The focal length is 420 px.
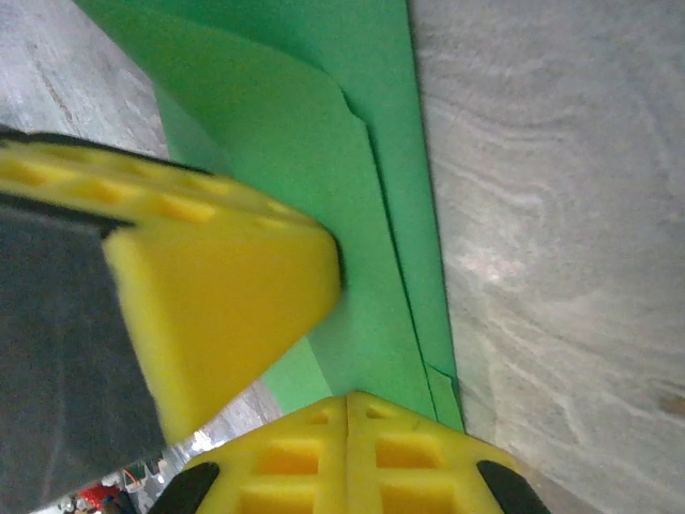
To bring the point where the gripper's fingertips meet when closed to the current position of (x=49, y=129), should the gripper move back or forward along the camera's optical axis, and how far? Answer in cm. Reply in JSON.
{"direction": "forward", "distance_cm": 17.5}

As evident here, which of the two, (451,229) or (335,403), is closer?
(451,229)

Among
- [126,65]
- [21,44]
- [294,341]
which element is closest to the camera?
[294,341]

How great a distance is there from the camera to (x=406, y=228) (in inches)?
2.58

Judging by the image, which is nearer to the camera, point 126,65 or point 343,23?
point 343,23

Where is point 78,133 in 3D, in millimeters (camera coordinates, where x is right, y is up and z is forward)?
(-137, 64, 214)

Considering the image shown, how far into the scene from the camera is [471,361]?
0.216 ft

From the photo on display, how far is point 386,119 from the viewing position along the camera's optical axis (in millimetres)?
62

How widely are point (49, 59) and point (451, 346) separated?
250mm

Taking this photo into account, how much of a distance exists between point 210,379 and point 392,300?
3.2cm

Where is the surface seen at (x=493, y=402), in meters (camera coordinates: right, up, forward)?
(0.023, -0.023, 0.065)

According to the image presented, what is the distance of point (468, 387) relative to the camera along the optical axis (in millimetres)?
68

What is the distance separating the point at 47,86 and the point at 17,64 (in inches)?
3.27

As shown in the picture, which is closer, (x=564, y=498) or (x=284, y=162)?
(x=564, y=498)

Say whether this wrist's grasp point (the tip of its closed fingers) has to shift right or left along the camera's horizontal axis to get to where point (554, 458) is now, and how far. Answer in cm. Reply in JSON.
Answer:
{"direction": "right", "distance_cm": 2.9}

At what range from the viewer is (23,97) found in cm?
31.2

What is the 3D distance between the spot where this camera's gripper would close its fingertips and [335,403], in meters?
0.01

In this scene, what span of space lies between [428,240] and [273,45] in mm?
44

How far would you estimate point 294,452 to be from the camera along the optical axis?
0.235 feet

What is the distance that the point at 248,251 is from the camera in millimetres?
64

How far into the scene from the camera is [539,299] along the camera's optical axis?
5.4 centimetres

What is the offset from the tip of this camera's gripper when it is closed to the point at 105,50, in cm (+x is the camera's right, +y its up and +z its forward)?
(-8.6, 10.9, 5.4)

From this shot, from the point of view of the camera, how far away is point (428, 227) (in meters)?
0.06

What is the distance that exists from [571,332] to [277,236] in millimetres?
45

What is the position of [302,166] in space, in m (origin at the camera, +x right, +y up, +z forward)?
(-0.008, 0.017, 0.078)

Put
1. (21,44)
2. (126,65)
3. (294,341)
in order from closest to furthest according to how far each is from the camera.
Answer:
1. (294,341)
2. (126,65)
3. (21,44)
